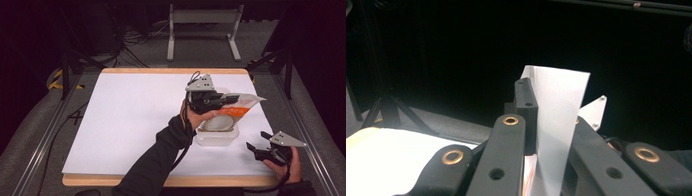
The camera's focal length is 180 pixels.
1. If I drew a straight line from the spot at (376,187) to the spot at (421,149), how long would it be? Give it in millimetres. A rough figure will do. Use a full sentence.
Measured point to point, the spot at (376,187) and the spot at (421,149) are 103 mm apart.
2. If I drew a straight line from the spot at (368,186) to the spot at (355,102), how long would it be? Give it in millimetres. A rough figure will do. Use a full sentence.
Measured point to point, the spot at (368,186) and the spot at (355,102) are 1257 mm apart.
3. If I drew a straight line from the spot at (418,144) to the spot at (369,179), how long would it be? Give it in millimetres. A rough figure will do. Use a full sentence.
Measured point to point, the spot at (418,144) and the spot at (369,179) are 107 mm apart.
